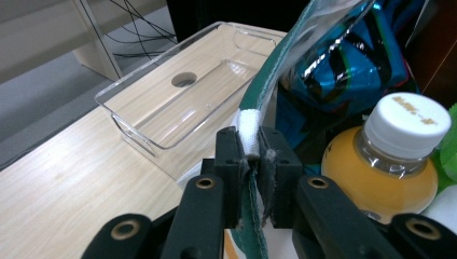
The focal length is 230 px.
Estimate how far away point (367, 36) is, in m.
0.143
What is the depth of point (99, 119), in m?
0.392
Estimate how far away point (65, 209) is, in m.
0.283
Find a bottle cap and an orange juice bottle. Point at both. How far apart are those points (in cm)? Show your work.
Bottle cap: at (406, 126), depth ≈ 10.6 cm
Orange juice bottle: at (376, 163), depth ≈ 12.5 cm
Gap in the image plane ≈ 1.9 cm
Depth gap = 12.5 - 10.6 = 1.9 cm
Straight-line distance = sqrt(gap in the image plane^2 + depth gap^2) = sqrt(1.9^2 + 1.9^2) = 2.7 cm
